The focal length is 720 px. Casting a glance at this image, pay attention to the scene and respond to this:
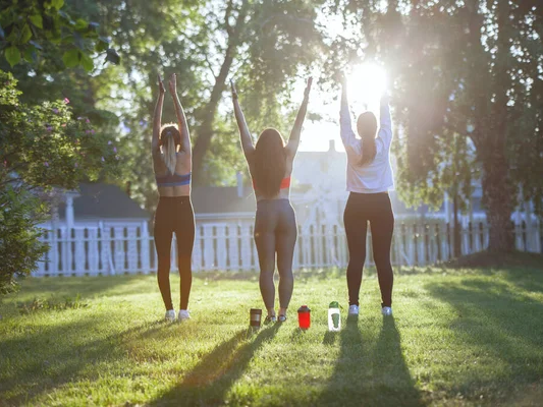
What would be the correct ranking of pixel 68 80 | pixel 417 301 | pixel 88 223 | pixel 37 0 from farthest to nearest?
pixel 88 223 → pixel 68 80 → pixel 417 301 → pixel 37 0

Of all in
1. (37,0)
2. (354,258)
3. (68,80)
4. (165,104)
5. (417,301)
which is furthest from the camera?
(165,104)

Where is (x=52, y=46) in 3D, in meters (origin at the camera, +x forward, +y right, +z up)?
(13.48, -4.10, 2.95)

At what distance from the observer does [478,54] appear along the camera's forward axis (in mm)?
15079

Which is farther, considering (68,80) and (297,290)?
(68,80)

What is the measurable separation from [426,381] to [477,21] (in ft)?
45.0

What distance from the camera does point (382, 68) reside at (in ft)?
55.9

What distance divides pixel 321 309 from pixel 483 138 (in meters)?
10.9

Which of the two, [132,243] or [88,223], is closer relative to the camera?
[132,243]

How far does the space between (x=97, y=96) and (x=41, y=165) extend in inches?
933

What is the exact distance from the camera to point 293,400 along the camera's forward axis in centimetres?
376

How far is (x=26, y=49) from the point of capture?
13.6ft

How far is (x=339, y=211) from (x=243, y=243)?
4646 mm

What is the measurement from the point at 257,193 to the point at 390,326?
170cm

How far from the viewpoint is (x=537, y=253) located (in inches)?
707

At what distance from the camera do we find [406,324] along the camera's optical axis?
6387mm

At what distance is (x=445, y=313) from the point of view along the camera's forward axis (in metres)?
7.21

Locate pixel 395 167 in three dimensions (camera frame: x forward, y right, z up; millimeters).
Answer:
(20039, 3491, 1016)

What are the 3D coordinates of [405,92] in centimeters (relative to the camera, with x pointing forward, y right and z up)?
(1678, 316, 262)

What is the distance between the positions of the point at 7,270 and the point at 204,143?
23378 millimetres

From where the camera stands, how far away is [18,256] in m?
7.60

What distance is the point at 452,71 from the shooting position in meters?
15.5

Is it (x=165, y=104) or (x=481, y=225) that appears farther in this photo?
(x=165, y=104)
